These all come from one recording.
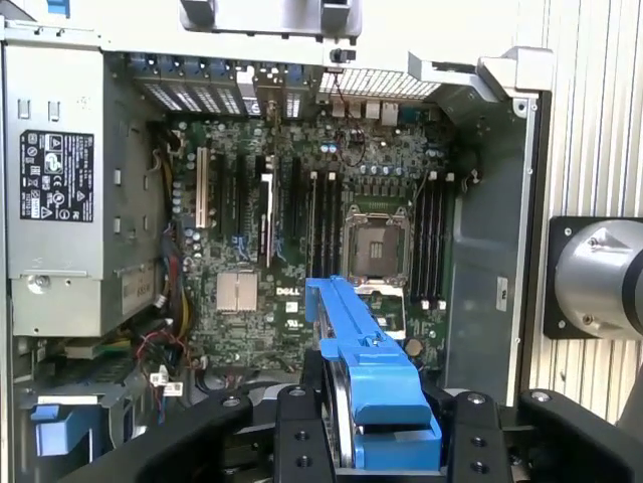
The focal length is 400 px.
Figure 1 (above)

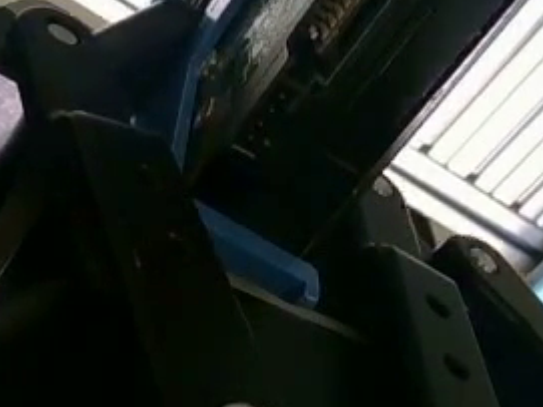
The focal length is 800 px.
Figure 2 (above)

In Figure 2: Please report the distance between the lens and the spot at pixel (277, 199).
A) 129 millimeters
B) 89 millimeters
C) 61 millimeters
A
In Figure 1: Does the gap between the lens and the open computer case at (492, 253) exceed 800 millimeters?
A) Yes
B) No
B
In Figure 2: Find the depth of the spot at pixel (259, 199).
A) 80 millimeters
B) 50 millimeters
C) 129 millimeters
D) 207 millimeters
C
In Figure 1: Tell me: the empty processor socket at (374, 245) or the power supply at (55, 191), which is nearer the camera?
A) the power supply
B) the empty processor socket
A
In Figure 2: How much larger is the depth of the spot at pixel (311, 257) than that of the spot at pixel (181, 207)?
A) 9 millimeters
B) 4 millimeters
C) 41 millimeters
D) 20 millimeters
C
